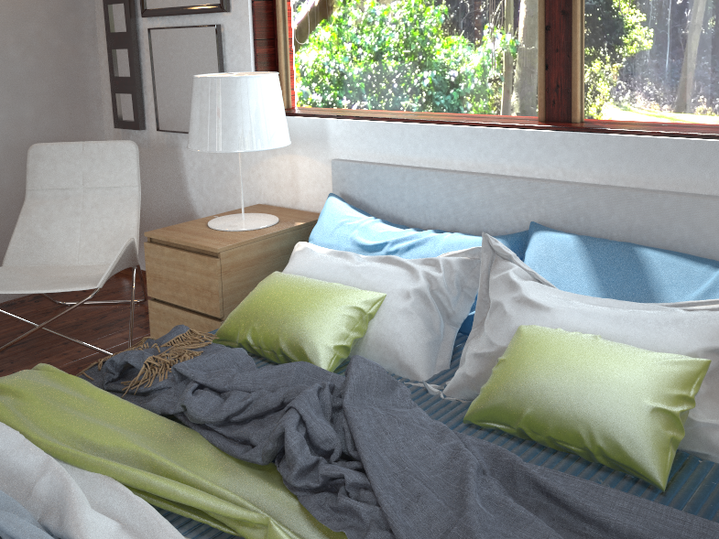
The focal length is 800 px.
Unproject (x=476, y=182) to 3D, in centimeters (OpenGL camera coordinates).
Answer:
(40, 30, -275)

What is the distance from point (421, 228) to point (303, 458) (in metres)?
1.51

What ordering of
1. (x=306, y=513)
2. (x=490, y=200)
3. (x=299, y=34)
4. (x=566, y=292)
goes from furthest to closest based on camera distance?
1. (x=299, y=34)
2. (x=490, y=200)
3. (x=566, y=292)
4. (x=306, y=513)

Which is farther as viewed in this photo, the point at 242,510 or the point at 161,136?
the point at 161,136

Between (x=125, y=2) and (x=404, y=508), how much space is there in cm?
311

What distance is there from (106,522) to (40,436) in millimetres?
366

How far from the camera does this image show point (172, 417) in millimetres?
2081

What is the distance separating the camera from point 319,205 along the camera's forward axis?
3.31 m

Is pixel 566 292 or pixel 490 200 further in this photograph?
pixel 490 200

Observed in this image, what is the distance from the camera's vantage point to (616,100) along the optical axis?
8.35 ft

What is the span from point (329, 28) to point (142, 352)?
166 centimetres

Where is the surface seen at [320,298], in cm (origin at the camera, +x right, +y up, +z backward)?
(-11, -8, -235)

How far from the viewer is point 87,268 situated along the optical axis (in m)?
3.47

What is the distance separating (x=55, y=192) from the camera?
357 cm

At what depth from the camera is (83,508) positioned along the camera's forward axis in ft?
5.04

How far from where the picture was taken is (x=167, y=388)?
2.07m

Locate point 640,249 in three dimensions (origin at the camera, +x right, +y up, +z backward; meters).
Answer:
(0.81, 0.06, -2.33)

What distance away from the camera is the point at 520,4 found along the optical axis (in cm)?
266

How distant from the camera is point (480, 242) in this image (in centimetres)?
261

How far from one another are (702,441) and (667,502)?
204mm

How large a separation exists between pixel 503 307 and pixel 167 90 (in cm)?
226

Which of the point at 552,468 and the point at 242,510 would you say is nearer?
the point at 242,510

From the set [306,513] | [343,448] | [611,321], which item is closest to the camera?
[306,513]
